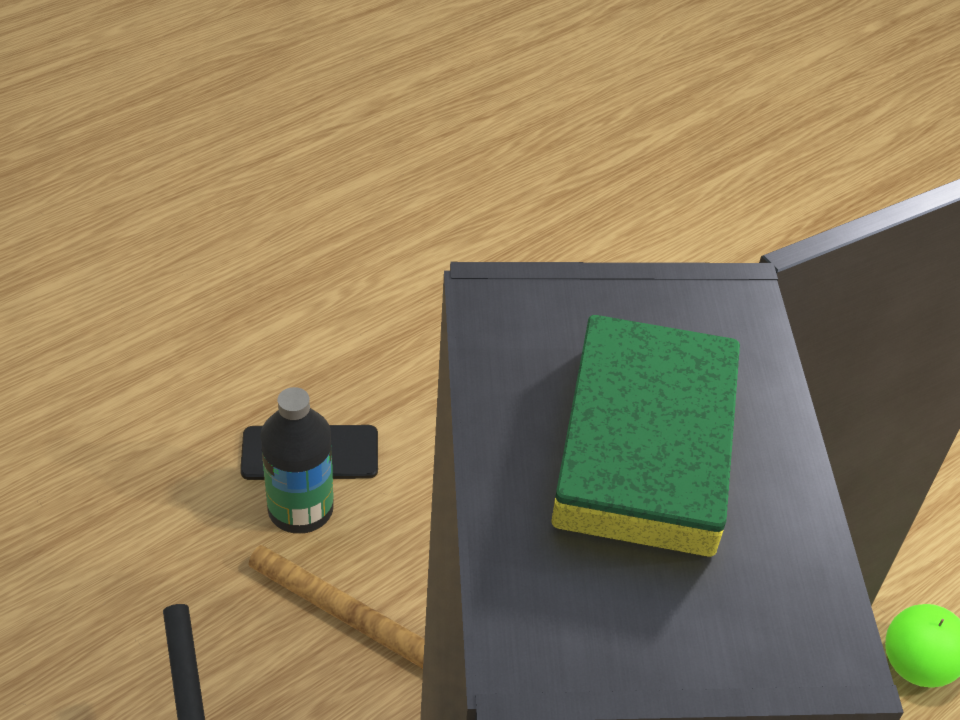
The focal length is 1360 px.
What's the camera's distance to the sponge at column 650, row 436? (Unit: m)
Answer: 0.59 m
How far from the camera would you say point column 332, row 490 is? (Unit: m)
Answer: 1.39 m
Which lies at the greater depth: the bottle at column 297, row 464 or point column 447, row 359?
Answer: The bottle at column 297, row 464
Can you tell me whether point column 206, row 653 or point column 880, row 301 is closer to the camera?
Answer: Point column 880, row 301
